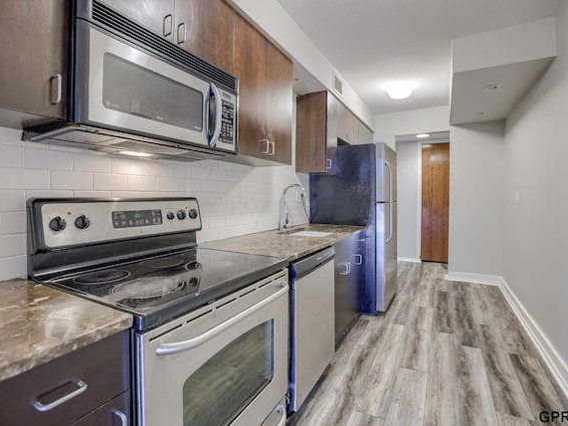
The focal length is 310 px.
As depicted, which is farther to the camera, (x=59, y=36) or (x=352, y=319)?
(x=352, y=319)

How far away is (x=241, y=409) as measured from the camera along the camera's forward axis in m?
1.15

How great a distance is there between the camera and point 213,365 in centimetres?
104

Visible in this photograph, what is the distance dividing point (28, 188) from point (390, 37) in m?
2.65

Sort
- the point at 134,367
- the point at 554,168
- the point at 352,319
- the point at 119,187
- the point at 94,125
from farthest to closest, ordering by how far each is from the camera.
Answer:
the point at 352,319
the point at 554,168
the point at 119,187
the point at 94,125
the point at 134,367

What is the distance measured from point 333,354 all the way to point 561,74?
2410 millimetres

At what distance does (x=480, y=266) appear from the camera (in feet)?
13.6

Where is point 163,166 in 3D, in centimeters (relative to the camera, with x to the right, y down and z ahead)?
(-62, -24, 163)

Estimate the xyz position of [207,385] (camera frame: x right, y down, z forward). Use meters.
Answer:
(-0.25, 0.57, 1.02)

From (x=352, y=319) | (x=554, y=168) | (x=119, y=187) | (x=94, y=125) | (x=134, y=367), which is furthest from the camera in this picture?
(x=352, y=319)

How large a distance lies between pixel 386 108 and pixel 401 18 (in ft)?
7.65

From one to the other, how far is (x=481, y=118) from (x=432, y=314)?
2.52 m

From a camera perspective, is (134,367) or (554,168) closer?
(134,367)

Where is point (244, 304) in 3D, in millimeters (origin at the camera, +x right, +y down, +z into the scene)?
(-145, 333, 1142)

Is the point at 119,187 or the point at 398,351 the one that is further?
the point at 398,351

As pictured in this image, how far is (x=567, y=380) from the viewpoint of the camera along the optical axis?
1.79 meters

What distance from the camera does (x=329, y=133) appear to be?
9.53 ft

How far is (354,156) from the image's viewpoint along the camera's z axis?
9.92 feet

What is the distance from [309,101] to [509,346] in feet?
8.66

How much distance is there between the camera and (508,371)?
2025mm

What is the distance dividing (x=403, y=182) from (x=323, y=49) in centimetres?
350

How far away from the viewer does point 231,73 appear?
1.59 m

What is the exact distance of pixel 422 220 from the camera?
552 centimetres
